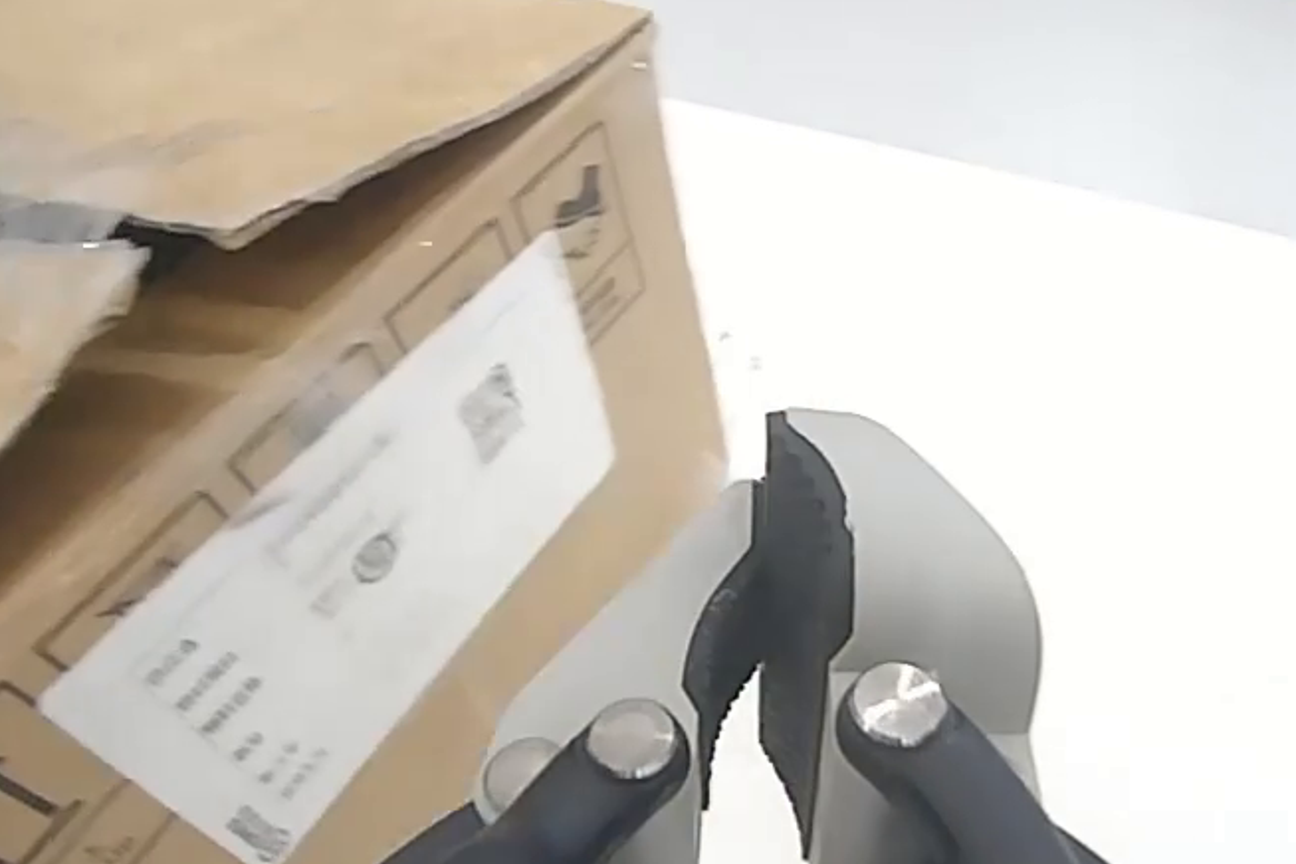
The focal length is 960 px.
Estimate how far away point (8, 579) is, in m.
0.135
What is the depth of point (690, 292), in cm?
27.2
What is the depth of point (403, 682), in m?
0.216
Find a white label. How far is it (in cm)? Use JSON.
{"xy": [298, 637], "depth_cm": 18.4}
